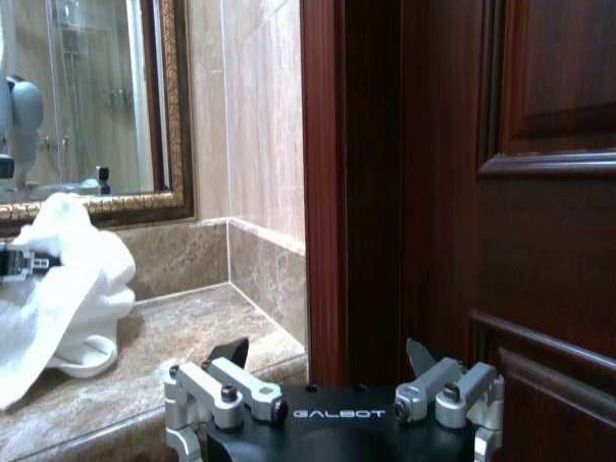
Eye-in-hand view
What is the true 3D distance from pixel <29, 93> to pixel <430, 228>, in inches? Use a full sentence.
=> In the real scene, pixel <29, 93> and pixel <430, 228> are separated by 56.9 inches, point to point.
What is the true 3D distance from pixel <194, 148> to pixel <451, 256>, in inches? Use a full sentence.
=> In the real scene, pixel <194, 148> and pixel <451, 256> are separated by 23.1 inches, point to point.
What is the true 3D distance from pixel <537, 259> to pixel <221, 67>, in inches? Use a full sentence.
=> In the real scene, pixel <537, 259> and pixel <221, 67> are separated by 27.7 inches, point to point.
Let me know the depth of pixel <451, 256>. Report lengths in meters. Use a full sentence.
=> Measured from the camera, pixel <451, 256> is 0.407 meters away.
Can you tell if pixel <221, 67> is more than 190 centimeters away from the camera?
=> No
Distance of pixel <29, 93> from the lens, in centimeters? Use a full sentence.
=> Relative to the camera, pixel <29, 93> sits at a depth of 121.0 centimeters.
